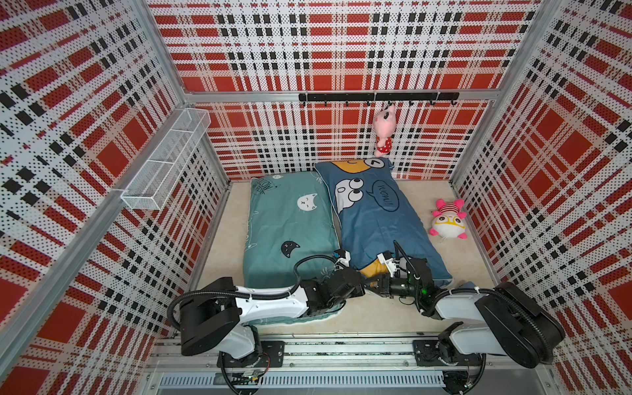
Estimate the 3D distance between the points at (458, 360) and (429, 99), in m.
0.866
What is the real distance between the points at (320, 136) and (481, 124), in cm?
68.3
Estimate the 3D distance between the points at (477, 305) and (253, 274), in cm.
67.4
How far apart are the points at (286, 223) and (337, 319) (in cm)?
40.5
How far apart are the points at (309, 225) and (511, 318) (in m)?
0.675
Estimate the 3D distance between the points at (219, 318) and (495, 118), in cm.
115.0
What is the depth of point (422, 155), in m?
1.179
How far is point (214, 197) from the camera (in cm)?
118.9
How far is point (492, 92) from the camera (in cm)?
90.8
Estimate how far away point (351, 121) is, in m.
1.027
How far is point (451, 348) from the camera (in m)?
0.650
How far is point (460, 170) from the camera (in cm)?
118.8
